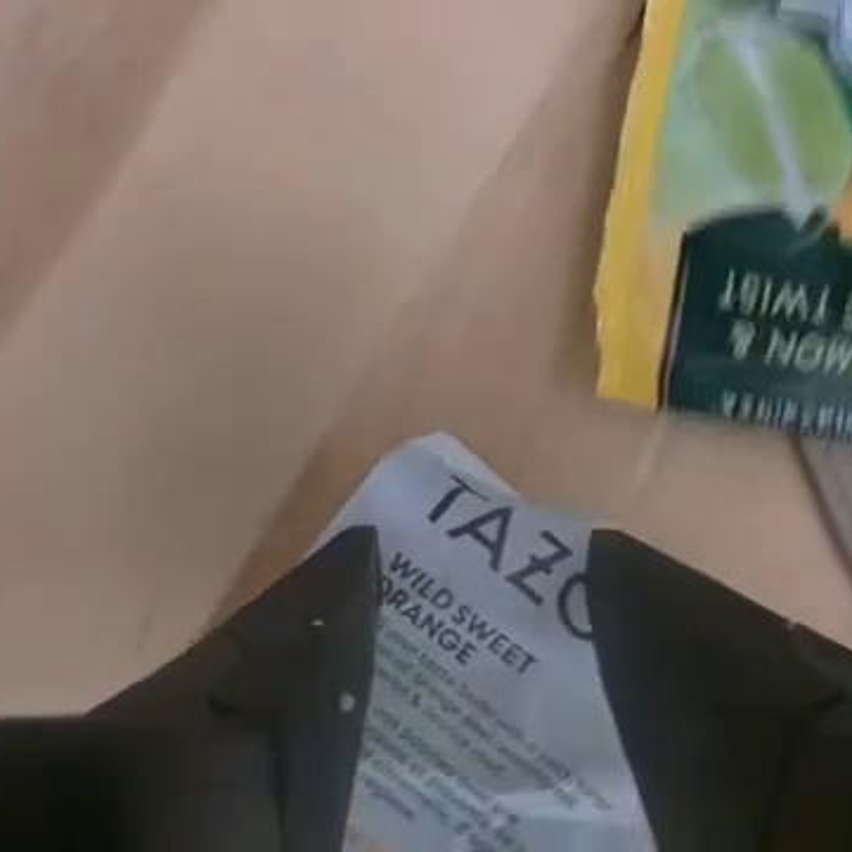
I want a half-size crop that excludes the yellow-green packet at (x=838, y=214). Which half do I discard, left or right?
right
If the gripper were directly over the yellow-green packet at (x=838, y=214) but should be over the orange-and-white tea packet at (x=469, y=663), which way should it shift to correct the error, right or left?
left
Rotating the picture 90 degrees counterclockwise, which would sit farther right, the orange-and-white tea packet at (x=469, y=663) or the yellow-green packet at (x=838, y=214)?
the orange-and-white tea packet
